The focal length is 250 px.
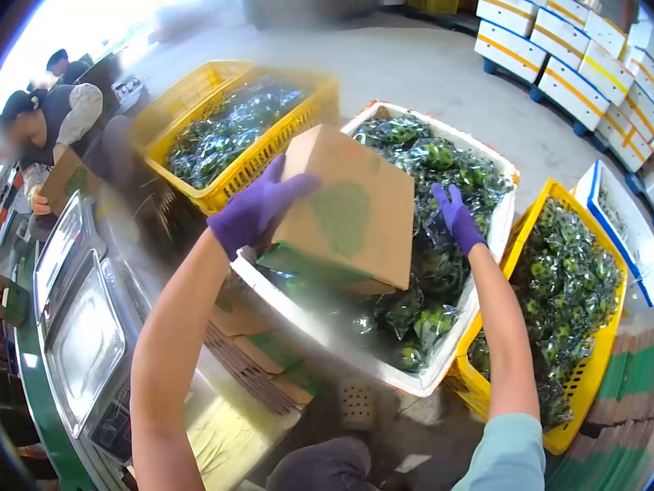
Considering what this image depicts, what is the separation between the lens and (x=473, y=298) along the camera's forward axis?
0.37m

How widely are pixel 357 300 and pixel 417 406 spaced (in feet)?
1.36

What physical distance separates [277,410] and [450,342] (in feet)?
1.05

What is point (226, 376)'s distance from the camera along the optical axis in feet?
1.22

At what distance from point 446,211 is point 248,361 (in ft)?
1.50

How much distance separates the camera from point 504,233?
41.5cm

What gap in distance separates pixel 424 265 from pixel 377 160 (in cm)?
19.0

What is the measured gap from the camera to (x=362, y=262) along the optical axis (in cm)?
30.7

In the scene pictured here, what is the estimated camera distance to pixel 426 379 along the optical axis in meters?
0.32

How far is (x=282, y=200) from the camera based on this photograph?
270 mm

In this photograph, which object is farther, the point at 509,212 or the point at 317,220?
the point at 509,212

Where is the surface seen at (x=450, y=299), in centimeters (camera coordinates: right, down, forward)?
(24.0, 10.5, 44.1)

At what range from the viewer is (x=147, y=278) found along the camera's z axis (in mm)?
475

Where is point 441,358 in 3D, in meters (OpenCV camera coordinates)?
(0.179, 0.178, 0.339)

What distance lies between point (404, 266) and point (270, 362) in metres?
0.31

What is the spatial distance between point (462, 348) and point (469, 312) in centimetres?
6.1

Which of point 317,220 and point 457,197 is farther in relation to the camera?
point 457,197

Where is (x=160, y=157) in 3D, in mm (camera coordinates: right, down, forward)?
(-577, -301, 688)

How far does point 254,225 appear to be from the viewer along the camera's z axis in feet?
0.88

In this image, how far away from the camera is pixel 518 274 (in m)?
0.49
